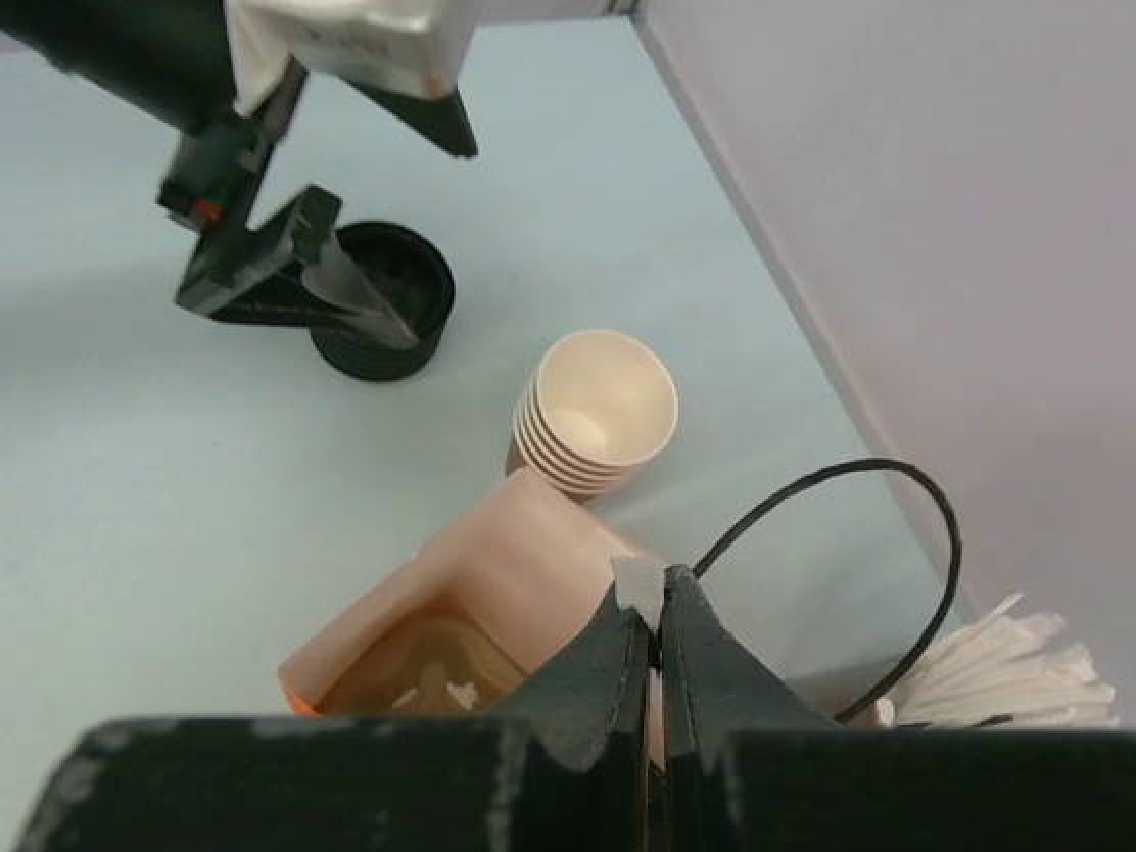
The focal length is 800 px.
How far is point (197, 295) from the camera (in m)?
0.269
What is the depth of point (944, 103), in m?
0.583
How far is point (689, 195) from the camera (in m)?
0.743
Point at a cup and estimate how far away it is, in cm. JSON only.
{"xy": [597, 409], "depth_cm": 55.1}
